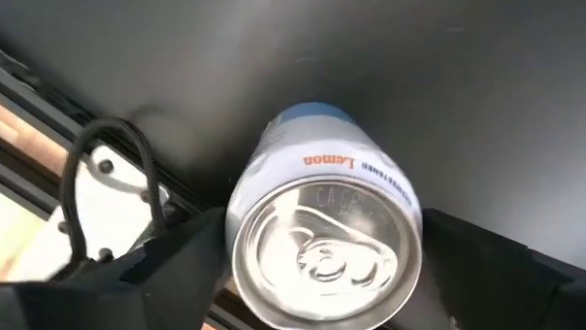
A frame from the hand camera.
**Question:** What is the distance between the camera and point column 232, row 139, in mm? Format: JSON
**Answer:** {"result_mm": 207}

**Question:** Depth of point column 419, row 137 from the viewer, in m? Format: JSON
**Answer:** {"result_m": 0.205}

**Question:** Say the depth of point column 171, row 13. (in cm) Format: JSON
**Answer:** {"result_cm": 18.1}

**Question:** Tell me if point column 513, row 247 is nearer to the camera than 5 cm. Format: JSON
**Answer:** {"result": false}

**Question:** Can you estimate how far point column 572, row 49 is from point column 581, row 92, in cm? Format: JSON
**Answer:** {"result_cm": 2.8}

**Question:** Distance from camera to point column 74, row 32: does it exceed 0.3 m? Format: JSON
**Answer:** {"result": false}

